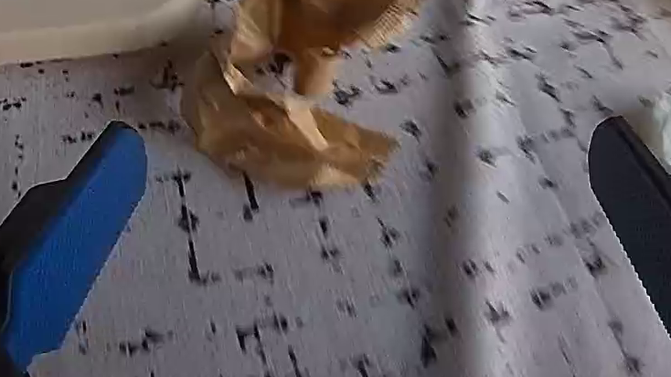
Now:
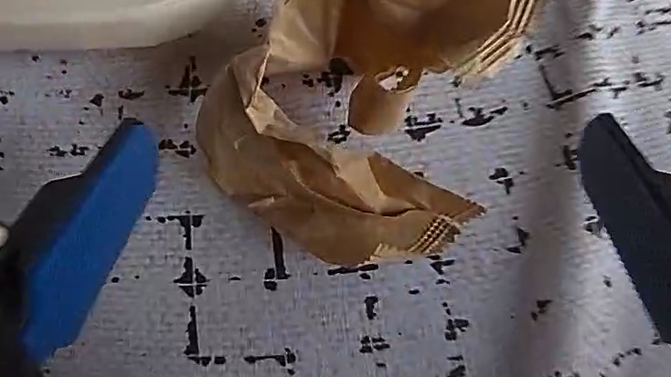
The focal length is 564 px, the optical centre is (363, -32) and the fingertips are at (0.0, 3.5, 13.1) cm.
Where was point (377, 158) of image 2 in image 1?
[317, 110]
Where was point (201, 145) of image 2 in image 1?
[186, 118]
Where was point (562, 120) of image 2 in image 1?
[453, 85]
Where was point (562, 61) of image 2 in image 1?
[449, 43]
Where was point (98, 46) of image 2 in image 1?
[95, 54]
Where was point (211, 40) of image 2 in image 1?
[182, 47]
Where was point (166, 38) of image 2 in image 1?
[150, 44]
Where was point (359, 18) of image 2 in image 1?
[294, 17]
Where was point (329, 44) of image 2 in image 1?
[274, 37]
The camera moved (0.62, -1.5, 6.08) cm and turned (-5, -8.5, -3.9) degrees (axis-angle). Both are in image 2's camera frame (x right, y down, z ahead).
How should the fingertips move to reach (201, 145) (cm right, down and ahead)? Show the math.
In image 1: (186, 118)
Lens distortion: significant, but it mostly cancels in the depth
With the camera's turn undone = (186, 118) rotated by (5, 8.5, 3.9) degrees = (269, 53)
Parallax in y = 53 - 145 = -92 px
Pixels from centre = 53 - (-32) = 85 px
Depth = (focal length * move down - pixels from centre * move ahead) / parallax = (564 * (-1.5) - 85 * 6.08) / (-92) = (-846 - 516.8) / (-92) = -1362.8 / (-92) = 14.8 cm
Right of the camera: about -4.6 cm
Down from the camera: about 5.0 cm
Offset = (right, down, depth) - fingertips = (-4.6, 5.0, 14.8) - (0.0, 3.5, 13.1) = (-4.6, 1.5, 1.7) cm
If I closed now, would that point be between the fingertips? no
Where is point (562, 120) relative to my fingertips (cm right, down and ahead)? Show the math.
In image 1: (453, 85)
Lens distortion: too large to triangulate
Depth by eye: about 16.1 cm
Right of the camera: about 6.1 cm
Down from the camera: about 4.6 cm
Offset = (right, down, depth) - fingertips = (6.1, 4.6, 16.1) - (0.0, 3.5, 13.1) = (6.1, 1.1, 3.0) cm
If I closed now, would that point be between the fingertips? no
